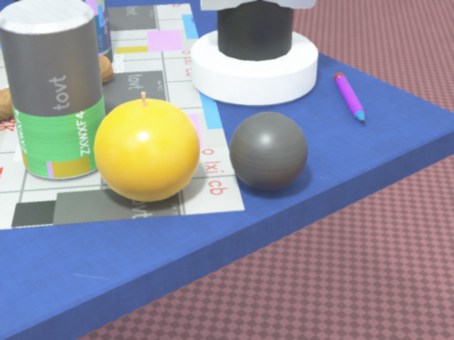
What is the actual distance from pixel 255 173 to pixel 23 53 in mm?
175

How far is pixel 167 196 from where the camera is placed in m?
0.47

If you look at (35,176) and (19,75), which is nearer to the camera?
(19,75)

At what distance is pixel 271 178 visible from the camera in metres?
0.47

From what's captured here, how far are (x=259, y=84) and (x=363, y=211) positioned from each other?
96.9 cm

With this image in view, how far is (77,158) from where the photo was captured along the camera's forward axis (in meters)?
0.49

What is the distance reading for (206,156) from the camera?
0.54 meters

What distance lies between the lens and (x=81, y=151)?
495mm

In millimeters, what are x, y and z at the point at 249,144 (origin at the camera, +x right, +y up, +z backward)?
(15, 17, -462)

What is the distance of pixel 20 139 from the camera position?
1.640 ft

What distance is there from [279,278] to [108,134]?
917mm

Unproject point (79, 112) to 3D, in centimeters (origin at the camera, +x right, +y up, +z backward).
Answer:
(-10.5, 4.1, -47.9)

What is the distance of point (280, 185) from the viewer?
47.5cm

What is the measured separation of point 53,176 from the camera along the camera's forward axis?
0.50 m

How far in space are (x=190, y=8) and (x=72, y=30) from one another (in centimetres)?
40.4

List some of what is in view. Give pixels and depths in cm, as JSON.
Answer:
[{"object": "ball", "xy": [268, 151], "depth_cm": 45.8}]

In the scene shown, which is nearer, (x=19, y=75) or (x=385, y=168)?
(x=19, y=75)

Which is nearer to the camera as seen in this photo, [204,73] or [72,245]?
[72,245]
